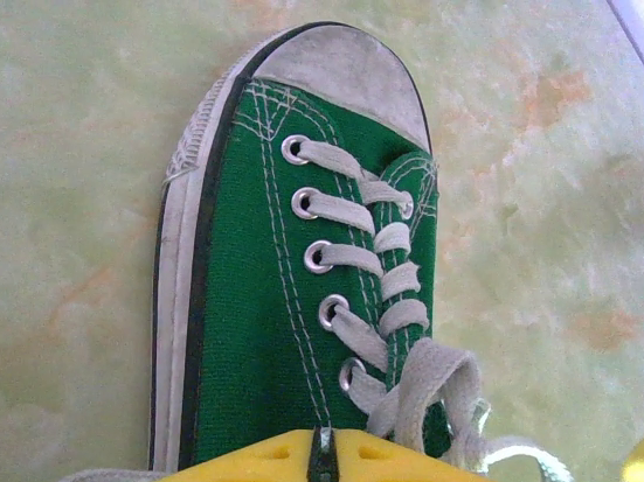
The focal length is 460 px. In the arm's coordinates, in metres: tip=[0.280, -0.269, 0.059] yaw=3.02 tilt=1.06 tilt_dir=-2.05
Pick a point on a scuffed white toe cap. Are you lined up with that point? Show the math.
Scuffed white toe cap: at (339, 63)
Going straight down, the gripper lands at: (289, 430)
Gap right in the image ≈ 0.005 m
Gap up in the image ≈ 0.114 m
Image right, in the arm's axes = (cos(yaw), sin(yaw)) = (cos(3.02), sin(3.02)) = (-0.993, 0.121)
Image up, in the arm's axes = (-sin(yaw), cos(yaw)) = (-0.121, -0.993)
Move = gap right × image right + gap up × image up = 0.005 × (-0.993, 0.121) + 0.114 × (-0.121, -0.993) = (-0.019, -0.113) m
Target = tip + move = (0.280, -0.269) + (-0.019, -0.113) = (0.261, -0.382) m
Length of the move = √((-0.019)² + (-0.113)²) = 0.115 m
Lined up (within 0.02 m)? 0.115 ≥ 0.02, so no
